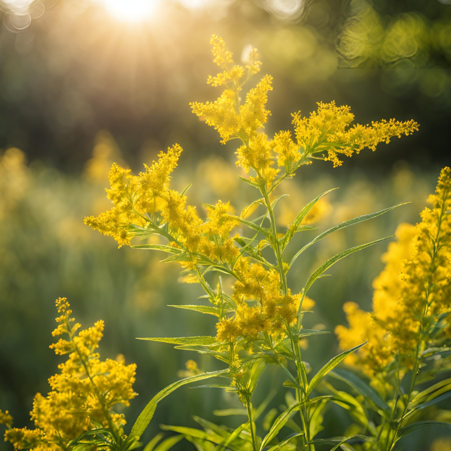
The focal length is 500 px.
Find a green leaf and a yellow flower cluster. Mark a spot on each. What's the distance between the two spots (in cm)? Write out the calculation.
Green leaf: pixel (343, 226), depth ≈ 31.5 cm
Yellow flower cluster: pixel (283, 148), depth ≈ 33.0 cm
Gap in the image plane ≈ 6.3 cm
Depth gap = 33.0 − 31.5 = 1.5 cm
Straight-line distance = √(gap in the image plane² + depth gap²) = √(6.3² + 1.5²) = 6.5 cm
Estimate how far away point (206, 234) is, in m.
0.327
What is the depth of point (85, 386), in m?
0.326
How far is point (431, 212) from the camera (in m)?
0.350
